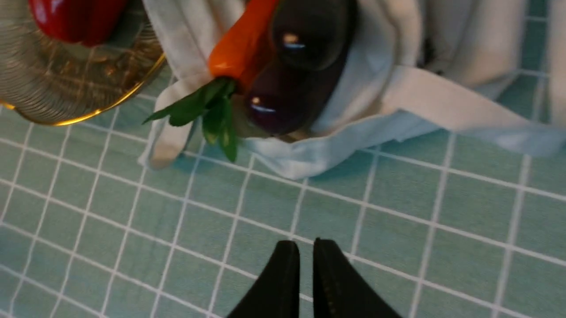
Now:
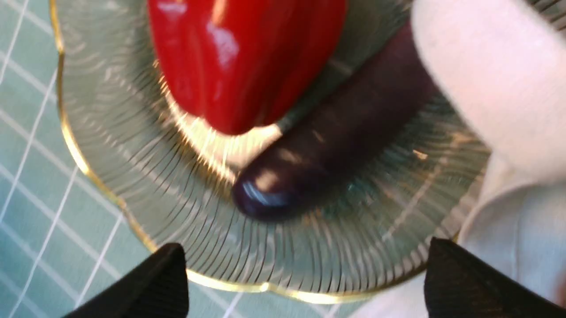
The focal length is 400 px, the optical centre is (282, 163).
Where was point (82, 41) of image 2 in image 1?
out of view
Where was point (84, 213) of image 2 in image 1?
out of view
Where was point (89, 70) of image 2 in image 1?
out of view
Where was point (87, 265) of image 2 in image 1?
out of view
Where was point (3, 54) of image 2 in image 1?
out of view
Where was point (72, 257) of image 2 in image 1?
out of view
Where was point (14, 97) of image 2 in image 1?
out of view
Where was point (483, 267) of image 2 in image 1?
on the gripper
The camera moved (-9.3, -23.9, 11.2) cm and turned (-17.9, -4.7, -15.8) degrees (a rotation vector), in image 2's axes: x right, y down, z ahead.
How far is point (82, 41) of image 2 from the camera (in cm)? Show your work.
Match in image 1: out of view, so can't triangulate
Depth ≈ 22.0 cm
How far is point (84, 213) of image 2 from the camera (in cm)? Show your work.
Match in image 1: out of view, so can't triangulate
Depth ≈ 25.3 cm
